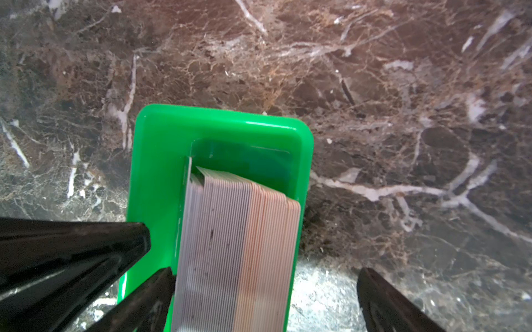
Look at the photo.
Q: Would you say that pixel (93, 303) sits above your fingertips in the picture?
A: No.
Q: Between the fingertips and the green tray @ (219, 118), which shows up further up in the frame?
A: The green tray @ (219, 118) is further up in the frame.
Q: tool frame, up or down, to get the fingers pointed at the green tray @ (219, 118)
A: Shift up.
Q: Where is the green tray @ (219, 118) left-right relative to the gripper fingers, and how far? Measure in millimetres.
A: It comes to 21 millimetres left.
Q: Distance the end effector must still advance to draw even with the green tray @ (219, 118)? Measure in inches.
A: Looks like 1.3 inches.
